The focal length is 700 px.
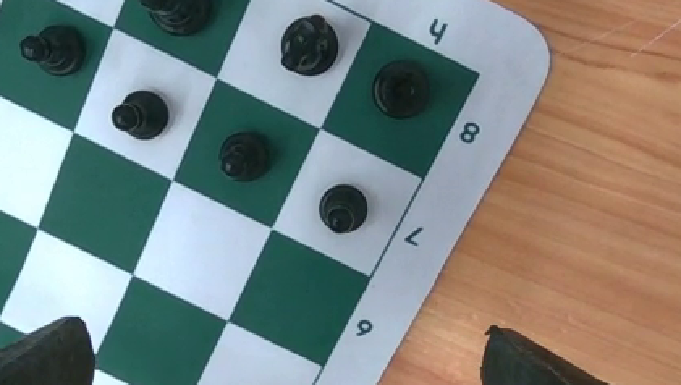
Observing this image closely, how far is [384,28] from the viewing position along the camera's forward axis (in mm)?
221

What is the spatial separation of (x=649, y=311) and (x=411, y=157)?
95 millimetres

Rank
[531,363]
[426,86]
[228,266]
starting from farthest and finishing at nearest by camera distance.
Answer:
[228,266] → [426,86] → [531,363]

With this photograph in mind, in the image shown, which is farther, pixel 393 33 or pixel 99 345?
pixel 99 345

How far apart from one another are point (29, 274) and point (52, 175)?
3.7cm

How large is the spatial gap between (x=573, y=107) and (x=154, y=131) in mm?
133

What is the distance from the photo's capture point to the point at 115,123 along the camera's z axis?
0.208 m

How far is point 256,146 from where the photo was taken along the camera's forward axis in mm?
222

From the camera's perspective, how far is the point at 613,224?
228mm

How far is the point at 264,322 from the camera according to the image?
0.238 meters

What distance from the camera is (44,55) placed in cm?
20.9

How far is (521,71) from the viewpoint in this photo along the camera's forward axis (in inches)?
8.71

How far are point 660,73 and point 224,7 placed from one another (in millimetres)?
137

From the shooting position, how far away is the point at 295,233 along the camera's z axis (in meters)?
0.233

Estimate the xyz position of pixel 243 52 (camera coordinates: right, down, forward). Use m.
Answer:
(-0.031, -0.044, 0.224)

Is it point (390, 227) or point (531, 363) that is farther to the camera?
point (390, 227)

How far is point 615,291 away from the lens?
23.2 centimetres

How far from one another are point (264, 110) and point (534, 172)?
89mm

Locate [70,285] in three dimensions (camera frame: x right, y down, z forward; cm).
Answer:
(-9.6, 3.3, 24.0)

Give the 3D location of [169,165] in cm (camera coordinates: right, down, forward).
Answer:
(-5.8, -0.9, 23.2)

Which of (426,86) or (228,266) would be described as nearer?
(426,86)

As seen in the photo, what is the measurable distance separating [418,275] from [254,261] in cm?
5.5

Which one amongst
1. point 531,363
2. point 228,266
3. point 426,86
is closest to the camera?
point 531,363
